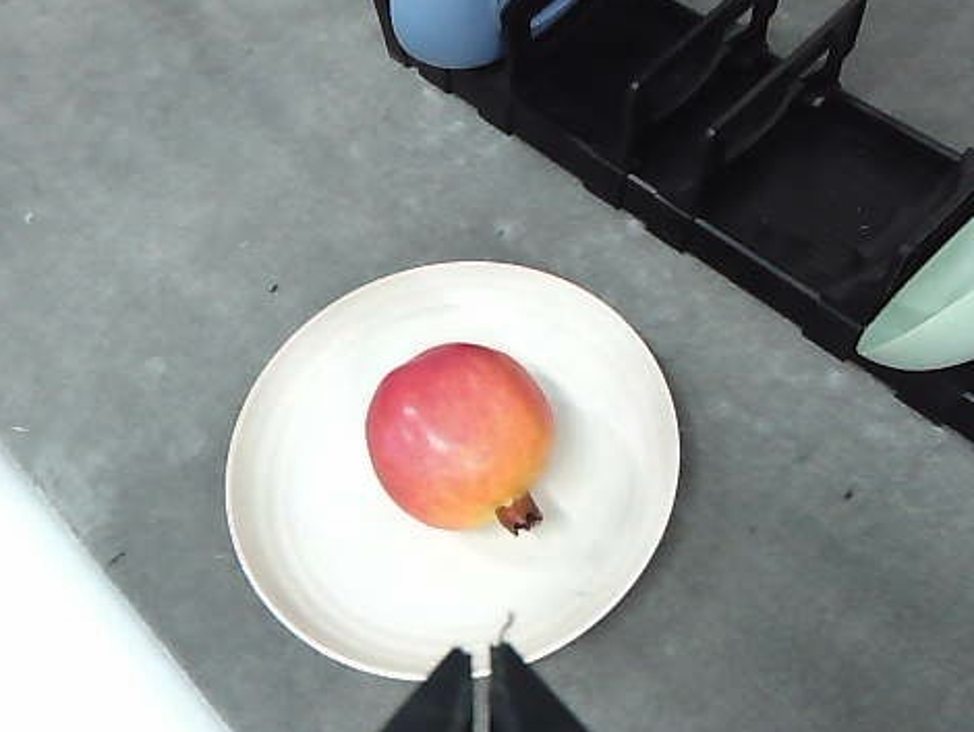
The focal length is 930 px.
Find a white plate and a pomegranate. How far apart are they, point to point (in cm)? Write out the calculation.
White plate: at (380, 589), depth ≈ 40.9 cm
Pomegranate: at (456, 415), depth ≈ 37.3 cm
Difference across the image ≈ 8.2 cm
Depth difference = 40.9 − 37.3 = 3.6 cm
Total distance = √(difference across the image² + depth difference²) = √(8.2² + 3.6²) = 9.0 cm
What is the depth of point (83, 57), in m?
0.595
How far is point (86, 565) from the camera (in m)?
0.442
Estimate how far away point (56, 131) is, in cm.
57.0
